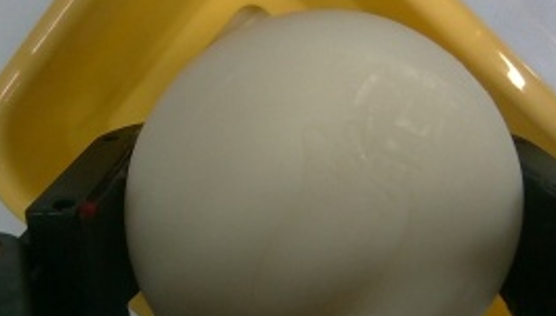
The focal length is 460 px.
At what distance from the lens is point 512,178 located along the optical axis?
3.02 inches

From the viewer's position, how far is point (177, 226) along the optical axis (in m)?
0.073

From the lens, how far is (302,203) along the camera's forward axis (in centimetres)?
6.9

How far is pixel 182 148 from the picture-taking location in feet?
0.239

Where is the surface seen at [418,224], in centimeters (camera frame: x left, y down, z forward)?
(-2.1, 1.0, 7.1)

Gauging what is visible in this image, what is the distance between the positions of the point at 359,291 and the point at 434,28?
5.2 cm

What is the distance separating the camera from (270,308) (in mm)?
73

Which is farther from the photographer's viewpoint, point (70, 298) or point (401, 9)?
point (401, 9)

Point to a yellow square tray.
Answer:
(83, 68)

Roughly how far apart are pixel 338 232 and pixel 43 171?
0.074 meters

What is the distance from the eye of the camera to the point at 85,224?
2.68 inches

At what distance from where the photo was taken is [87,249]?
6.9cm

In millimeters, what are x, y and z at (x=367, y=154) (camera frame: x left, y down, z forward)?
(-13, -1, 68)

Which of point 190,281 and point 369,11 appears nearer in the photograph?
point 190,281

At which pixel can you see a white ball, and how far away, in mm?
(325, 205), 69 mm

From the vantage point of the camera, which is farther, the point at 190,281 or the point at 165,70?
the point at 165,70

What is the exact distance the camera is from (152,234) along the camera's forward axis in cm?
7.6
